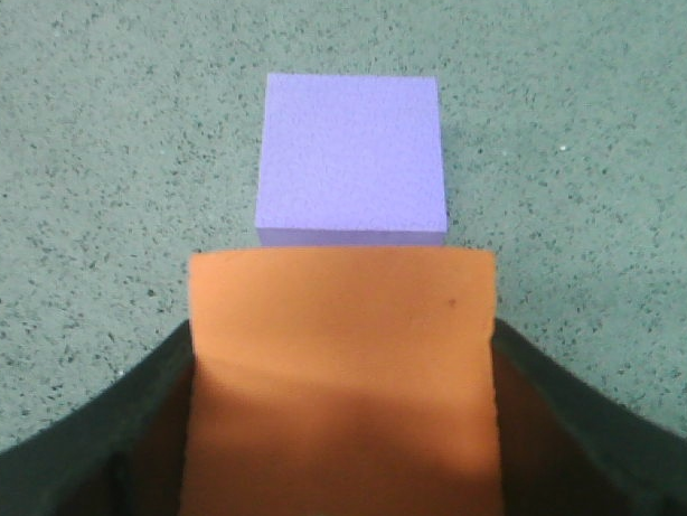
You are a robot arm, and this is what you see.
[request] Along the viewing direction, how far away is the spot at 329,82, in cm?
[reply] The camera is 19.1 centimetres from the spot at 329,82.
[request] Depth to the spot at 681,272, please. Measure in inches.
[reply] 9.1 inches from the camera.
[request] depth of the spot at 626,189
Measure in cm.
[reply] Somewhere near 24.4 centimetres.
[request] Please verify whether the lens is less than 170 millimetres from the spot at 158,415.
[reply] yes
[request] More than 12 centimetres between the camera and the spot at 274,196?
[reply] yes
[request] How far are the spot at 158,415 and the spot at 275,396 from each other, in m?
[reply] Just about 0.023 metres.
